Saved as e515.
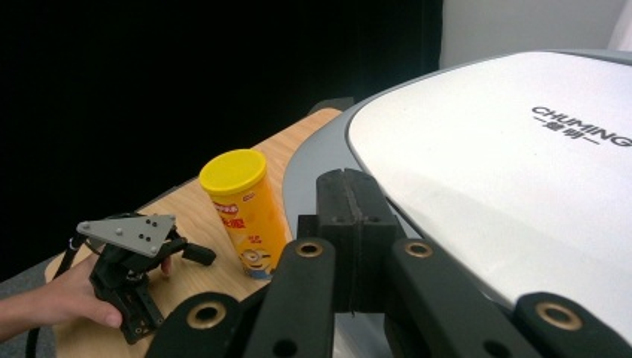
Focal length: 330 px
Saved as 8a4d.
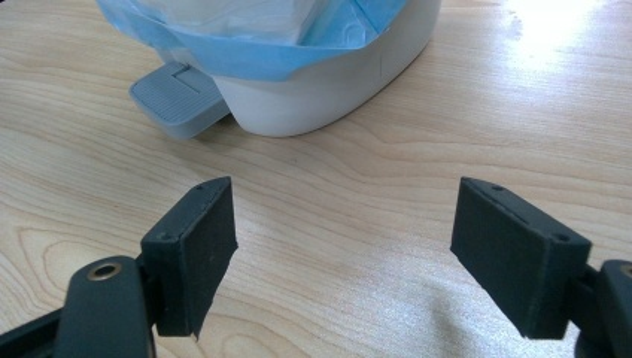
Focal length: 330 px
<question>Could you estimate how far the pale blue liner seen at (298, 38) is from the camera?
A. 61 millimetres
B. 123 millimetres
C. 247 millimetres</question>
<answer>B</answer>
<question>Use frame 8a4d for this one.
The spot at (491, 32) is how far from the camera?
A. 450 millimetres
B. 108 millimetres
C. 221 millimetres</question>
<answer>C</answer>
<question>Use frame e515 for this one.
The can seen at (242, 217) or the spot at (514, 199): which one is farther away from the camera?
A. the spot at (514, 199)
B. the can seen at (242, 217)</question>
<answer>B</answer>
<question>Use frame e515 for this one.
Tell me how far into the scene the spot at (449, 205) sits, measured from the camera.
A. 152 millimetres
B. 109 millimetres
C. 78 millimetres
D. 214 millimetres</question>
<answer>B</answer>
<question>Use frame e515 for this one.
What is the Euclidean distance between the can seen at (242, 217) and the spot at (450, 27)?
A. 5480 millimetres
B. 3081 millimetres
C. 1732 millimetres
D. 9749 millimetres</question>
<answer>C</answer>
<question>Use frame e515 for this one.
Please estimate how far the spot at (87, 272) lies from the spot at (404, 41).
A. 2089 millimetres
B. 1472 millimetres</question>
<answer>B</answer>
